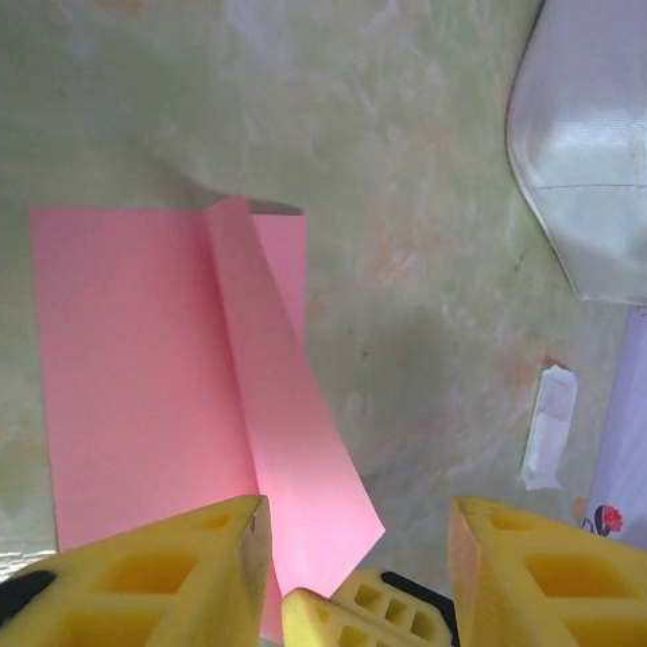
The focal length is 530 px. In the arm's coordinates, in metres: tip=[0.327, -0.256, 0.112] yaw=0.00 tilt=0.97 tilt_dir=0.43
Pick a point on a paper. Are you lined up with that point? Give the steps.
Paper: at (169, 396)
Spot straight below the gripper: (96, 389)
Gap right in the picture ~ 0.023 m
Gap up in the picture ~ -0.008 m
Picture right, in the arm's axes = (cos(yaw), sin(yaw)) = (cos(0.00), sin(0.00)) = (1.000, 0.000)
Picture up, in the arm's axes = (-sin(yaw), cos(yaw)) = (0.000, 1.000)
Move = gap right * picture right + gap up * picture up = 0.023 * (1.000, 0.000) + (-0.008) * (0.000, 1.000) = (0.023, -0.008) m
Target = tip + move = (0.327, -0.256) + (0.023, -0.008) = (0.350, -0.264) m
Distance to move = sqrt(0.023**2 + (-0.008)**2) = 0.024 m
Lined up (within 0.02 m)? 0.024 >= 0.02, so no
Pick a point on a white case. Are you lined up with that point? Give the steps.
White case: at (627, 107)
Spot straight below the gripper: (96, 389)
Gap right in the picture ~ 0.257 m
Gap up in the picture ~ 0.116 m
Picture right, in the arm's axes = (cos(yaw), sin(yaw)) = (cos(0.00), sin(0.00)) = (1.000, 0.000)
Picture up, in the arm's axes = (-sin(yaw), cos(yaw)) = (0.000, 1.000)
Move = gap right * picture right + gap up * picture up = 0.257 * (1.000, 0.000) + 0.116 * (0.000, 1.000) = (0.257, 0.116) m
Target = tip + move = (0.327, -0.256) + (0.257, 0.116) = (0.584, -0.140) m
Distance to move = sqrt(0.257**2 + 0.116**2) = 0.282 m
Lined up (within 0.02 m)? 0.282 >= 0.02, so no
